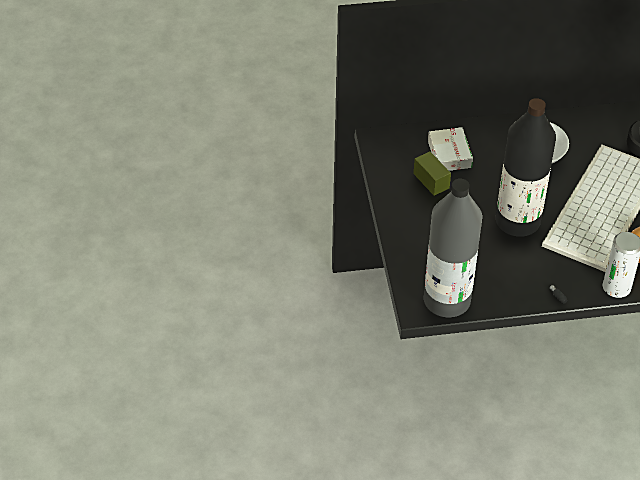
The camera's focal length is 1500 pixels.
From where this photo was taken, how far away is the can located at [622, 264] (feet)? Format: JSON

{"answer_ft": 8.9}

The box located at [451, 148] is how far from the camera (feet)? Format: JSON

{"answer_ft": 9.8}

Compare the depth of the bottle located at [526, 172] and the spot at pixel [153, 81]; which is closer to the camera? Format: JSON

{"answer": "bottle located at [526, 172]"}

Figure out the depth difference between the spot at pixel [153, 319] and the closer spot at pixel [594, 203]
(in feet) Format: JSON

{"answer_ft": 2.2}

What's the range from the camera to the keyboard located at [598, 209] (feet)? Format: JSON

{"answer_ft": 9.5}

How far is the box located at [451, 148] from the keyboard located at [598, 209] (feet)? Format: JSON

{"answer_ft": 1.0}

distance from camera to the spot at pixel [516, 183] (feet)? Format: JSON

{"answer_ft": 9.1}

